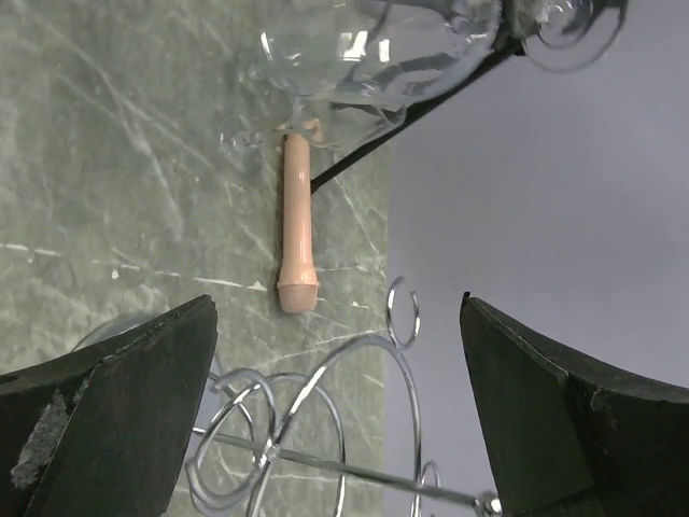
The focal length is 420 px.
- In this image, is the spot at column 258, row 325 over 90 centimetres away from the camera?
Options: Yes | No
- No
- In this image, is the spot at column 649, row 222 over 40 centimetres away from the camera?
Options: Yes | No
- Yes
- In this image, is the spot at column 466, row 211 over 30 centimetres away from the camera?
Options: No | Yes
- Yes
- In this image, is the spot at column 151, row 105 over 20 centimetres away from the camera?
Options: Yes | No
- Yes
- In this image, is the spot at column 230, row 434 over 27 centimetres away from the camera?
Options: Yes | No
- Yes
